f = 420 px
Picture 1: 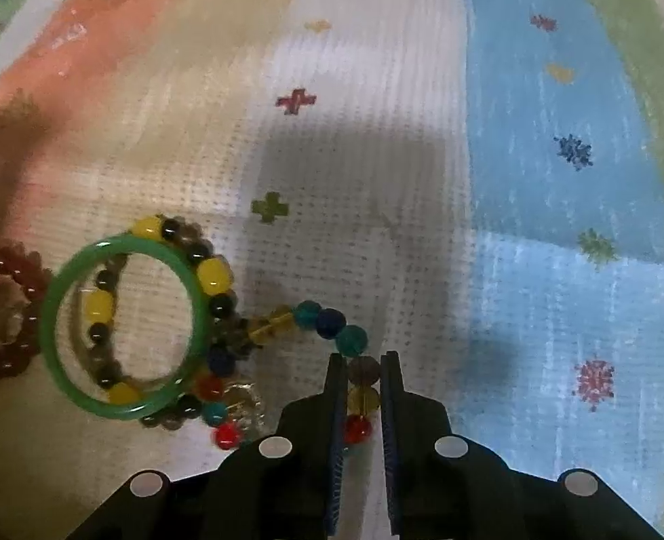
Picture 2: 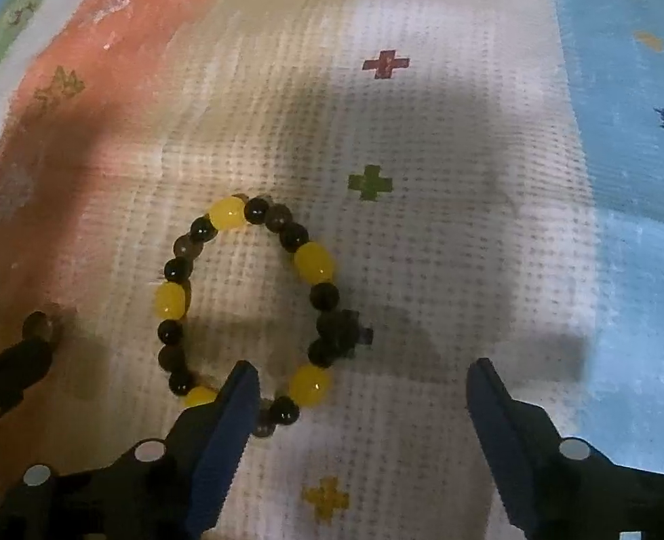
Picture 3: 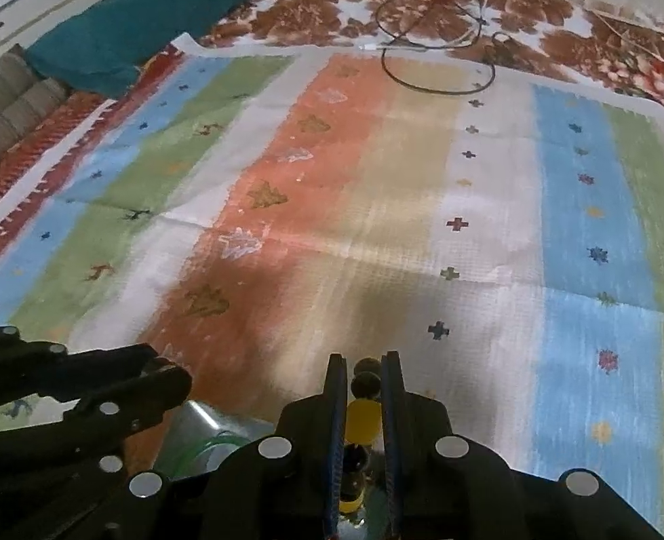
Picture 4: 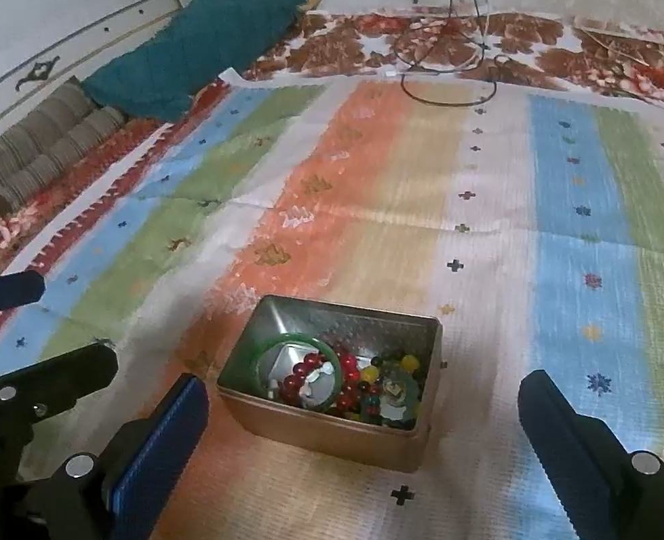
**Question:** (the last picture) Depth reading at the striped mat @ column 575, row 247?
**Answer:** 15.1 inches.

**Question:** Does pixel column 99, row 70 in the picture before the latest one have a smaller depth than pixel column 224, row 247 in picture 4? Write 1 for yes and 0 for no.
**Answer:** 0

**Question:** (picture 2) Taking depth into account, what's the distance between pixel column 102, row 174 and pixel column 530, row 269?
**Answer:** 7.2 inches.

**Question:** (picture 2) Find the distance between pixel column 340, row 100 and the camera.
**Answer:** 6.4 inches.

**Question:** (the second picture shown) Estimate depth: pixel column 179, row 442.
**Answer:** 3.1 inches.

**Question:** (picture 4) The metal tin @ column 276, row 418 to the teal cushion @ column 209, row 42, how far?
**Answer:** 35.9 inches.

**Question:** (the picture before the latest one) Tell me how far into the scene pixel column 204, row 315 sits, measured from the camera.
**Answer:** 13.2 inches.

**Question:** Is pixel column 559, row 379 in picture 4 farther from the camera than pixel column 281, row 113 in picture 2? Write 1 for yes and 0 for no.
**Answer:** 1

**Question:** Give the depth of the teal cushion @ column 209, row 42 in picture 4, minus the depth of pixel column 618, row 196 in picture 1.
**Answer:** 27.2 inches.

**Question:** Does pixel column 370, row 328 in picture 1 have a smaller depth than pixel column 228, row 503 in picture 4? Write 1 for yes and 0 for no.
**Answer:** 1

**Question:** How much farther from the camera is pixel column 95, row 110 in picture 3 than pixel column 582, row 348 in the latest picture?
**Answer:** 12.1 inches.

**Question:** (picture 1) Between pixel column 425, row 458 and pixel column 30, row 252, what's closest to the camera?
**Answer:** Pixel column 425, row 458.

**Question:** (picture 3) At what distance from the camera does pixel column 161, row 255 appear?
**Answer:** 15.0 inches.

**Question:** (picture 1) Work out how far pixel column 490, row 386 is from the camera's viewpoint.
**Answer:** 5.6 inches.

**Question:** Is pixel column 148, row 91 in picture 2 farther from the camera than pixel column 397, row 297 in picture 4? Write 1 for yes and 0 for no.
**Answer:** 0

